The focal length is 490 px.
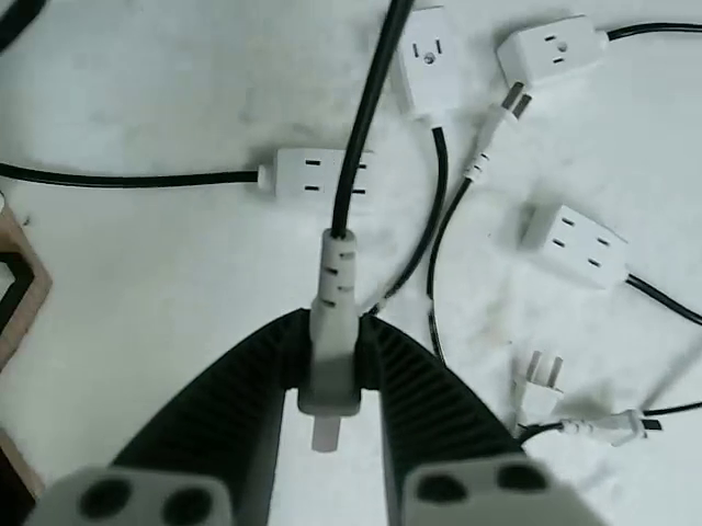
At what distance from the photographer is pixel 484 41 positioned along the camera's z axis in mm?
268

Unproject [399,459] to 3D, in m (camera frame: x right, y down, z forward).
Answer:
(0.006, 0.034, 0.087)

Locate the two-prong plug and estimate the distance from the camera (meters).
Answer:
(330, 378), 0.123 meters

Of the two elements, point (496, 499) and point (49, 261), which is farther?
point (49, 261)

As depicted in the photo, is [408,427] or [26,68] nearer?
[408,427]

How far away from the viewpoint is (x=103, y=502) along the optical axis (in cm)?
7.1

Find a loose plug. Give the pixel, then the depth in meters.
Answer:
[538,372], 0.262 meters

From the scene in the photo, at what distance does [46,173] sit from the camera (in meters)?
0.225

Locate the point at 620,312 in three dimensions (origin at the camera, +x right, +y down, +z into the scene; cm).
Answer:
(14.2, 2.7, 27.4)

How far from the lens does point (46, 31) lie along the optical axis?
0.753 feet

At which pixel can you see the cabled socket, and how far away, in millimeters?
(312,175), 231 millimeters

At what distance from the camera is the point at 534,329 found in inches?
10.41

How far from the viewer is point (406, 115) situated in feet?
0.833

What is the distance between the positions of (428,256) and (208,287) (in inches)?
4.34

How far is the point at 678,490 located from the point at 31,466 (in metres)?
0.329

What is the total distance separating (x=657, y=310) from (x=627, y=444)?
75mm

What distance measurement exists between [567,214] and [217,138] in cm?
17.7

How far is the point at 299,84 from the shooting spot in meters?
0.249

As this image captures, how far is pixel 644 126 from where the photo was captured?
11.15 inches
